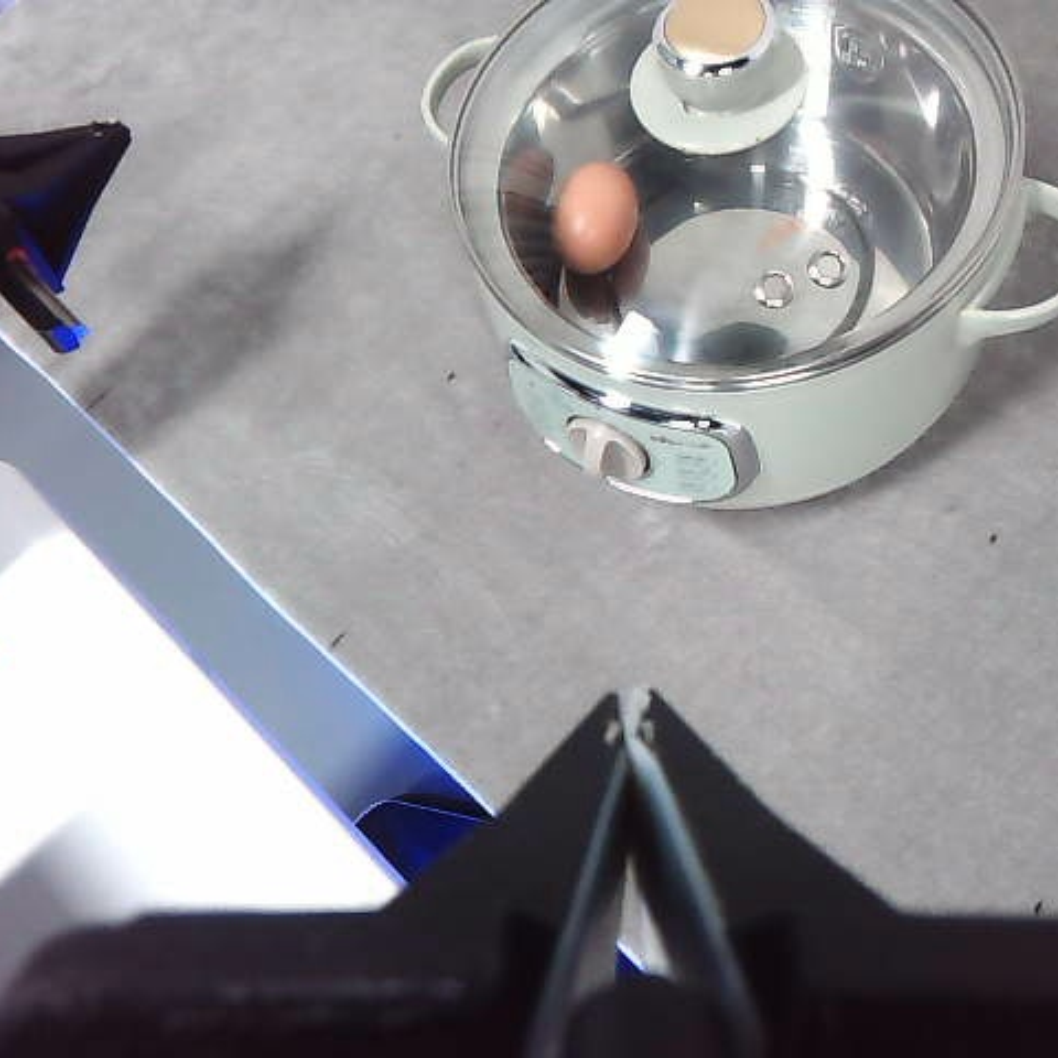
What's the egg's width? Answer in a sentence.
The egg has a width of 41 millimeters.
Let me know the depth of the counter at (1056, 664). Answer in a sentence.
The camera is separated from the counter by 453 millimeters.
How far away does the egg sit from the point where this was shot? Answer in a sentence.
From where the picture was taken, the egg is about 470 millimeters away.
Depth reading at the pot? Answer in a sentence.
The camera is separated from the pot by 404 millimeters.
